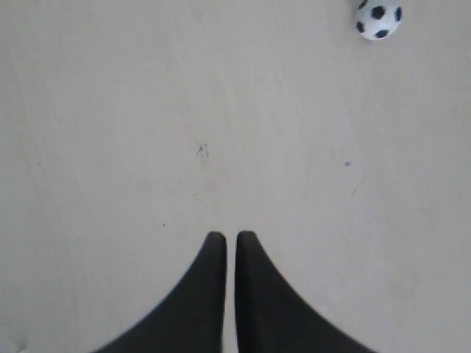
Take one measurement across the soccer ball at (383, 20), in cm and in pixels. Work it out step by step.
Real size ≈ 4.1 cm
Edges: (355, 20), (402, 20)
Size in the image = 402 - 355 = 47 px
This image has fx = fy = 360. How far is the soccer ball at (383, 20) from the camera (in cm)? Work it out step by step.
Distance from the camera = focal length * real size / size in the image = 360 * 4.1 / 47 = 31.4 cm
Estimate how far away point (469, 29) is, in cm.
32.0
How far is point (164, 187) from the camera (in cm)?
30.7
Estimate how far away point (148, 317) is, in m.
0.070
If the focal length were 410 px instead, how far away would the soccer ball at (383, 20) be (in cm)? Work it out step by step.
Distance from the camera = focal length * real size / size in the image = 410 * 4.1 / 47 = 35.8 cm
